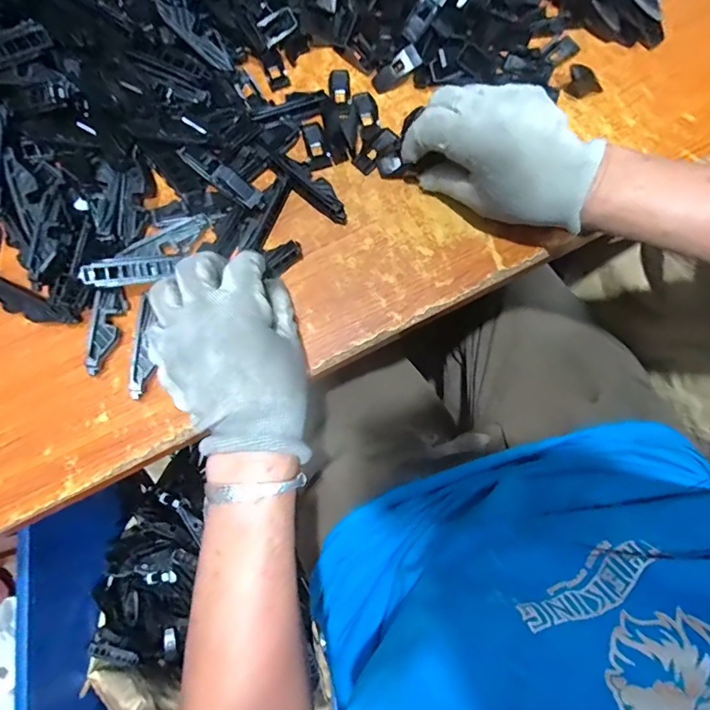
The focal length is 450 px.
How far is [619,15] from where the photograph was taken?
374mm

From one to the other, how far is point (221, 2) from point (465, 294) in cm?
31.1

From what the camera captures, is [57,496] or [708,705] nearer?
[708,705]

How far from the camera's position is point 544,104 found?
0.977 ft

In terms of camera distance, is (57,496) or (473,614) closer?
(473,614)

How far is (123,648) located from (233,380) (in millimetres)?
663

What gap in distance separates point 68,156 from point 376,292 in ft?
0.873

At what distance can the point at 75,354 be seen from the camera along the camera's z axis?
0.347 meters

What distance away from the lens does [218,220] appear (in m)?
0.362

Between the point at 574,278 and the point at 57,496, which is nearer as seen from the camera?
the point at 57,496

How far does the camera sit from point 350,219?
0.365 m

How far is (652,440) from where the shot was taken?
0.405 meters

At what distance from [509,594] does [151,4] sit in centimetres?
48.8

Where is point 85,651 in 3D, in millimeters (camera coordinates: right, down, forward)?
(-410, 453, 683)

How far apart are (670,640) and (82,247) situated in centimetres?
43.6

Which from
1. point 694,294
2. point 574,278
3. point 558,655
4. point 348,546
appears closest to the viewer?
point 558,655

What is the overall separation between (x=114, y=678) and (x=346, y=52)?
852 mm

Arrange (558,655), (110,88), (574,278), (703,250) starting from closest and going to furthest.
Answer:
1. (558,655)
2. (703,250)
3. (110,88)
4. (574,278)

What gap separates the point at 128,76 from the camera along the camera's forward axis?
34.8cm

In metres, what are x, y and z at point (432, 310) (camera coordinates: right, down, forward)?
(0.060, -0.035, 0.349)

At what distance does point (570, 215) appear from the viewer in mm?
300

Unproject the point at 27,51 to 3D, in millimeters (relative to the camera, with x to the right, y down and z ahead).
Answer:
(-249, -231, 341)

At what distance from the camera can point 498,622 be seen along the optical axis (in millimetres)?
237
